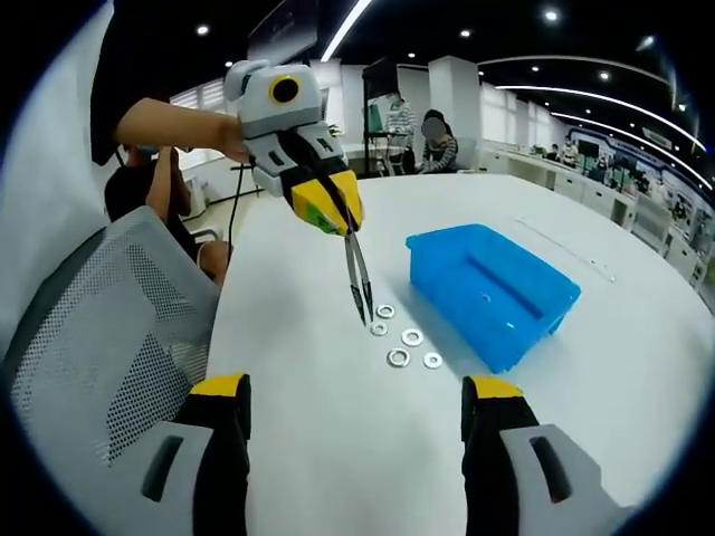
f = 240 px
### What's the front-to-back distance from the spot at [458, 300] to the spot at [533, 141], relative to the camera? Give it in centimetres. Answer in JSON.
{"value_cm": 387.8}

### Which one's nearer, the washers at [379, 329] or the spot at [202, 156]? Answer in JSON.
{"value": "washers at [379, 329]"}

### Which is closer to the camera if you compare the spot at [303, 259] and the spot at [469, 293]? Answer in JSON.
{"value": "spot at [469, 293]"}

